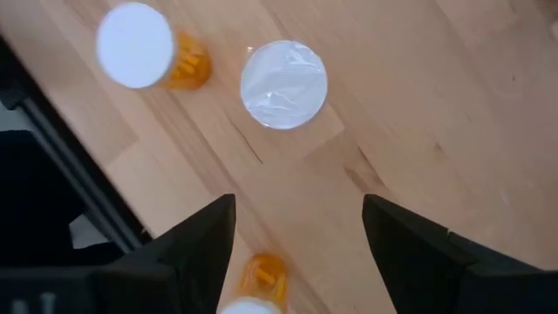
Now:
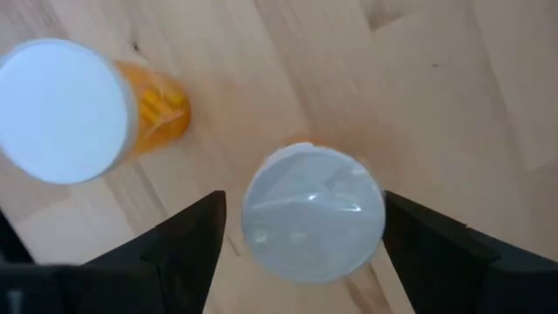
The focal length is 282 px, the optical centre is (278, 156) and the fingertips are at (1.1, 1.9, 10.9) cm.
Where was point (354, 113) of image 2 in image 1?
[325, 33]
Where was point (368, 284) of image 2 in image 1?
[364, 170]
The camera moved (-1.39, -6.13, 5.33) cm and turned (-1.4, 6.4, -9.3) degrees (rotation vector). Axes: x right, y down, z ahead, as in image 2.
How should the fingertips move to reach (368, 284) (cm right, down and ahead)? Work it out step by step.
In image 1: (364, 170)
Lens distortion: small
Without the rotation = (364, 170) rotated by (1.4, -6.4, 9.3) degrees = (328, 174)
Disparity in y = 174 − 284 = -110 px
Pixels from centre = 174 − 156 = 18 px
Depth = (focal length × move down − pixels from centre × move ahead) ÷ disparity = (282 × (-6.13) − 18 × 5.33) ÷ (-110) = (-1728.66 − 95.94) ÷ (-110) = -1824.6 ÷ (-110) = 16.6 cm
Right of the camera = (x − centre x) × depth ÷ focal length = (368 − 278) × 16.6 ÷ 282 = 5.3 cm
Down from the camera = (y − centre y) × depth ÷ focal length = (284 − 156) × 16.6 ÷ 282 = 7.5 cm
Offset = (right, down, depth) − fingertips = (5.3, 7.5, 16.6) − (1.1, 1.9, 10.9) = (4.2, 5.6, 5.7) cm
Would the fingertips close on that exact spot? no
